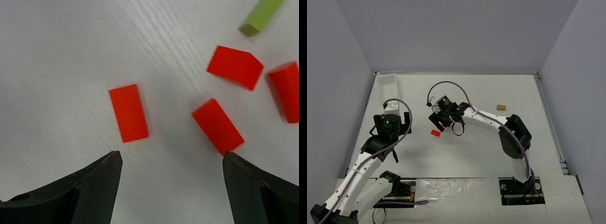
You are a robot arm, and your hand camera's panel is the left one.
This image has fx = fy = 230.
> Quick check: width of the red wedge-like block at pixel column 236, row 67? A rough figure will do.
26 millimeters
> need width of the red rectangular block at pixel column 128, row 113
A rough figure will do.
25 millimeters
> What's the straight distance from the red rectangular block at pixel column 128, row 113 over to the red wedge-like block at pixel column 236, row 67? A rough figure will do.
102 millimeters
> What is the real-world size of the red rectangular block at pixel column 128, row 113 at its longest? A rough figure will do.
49 millimeters
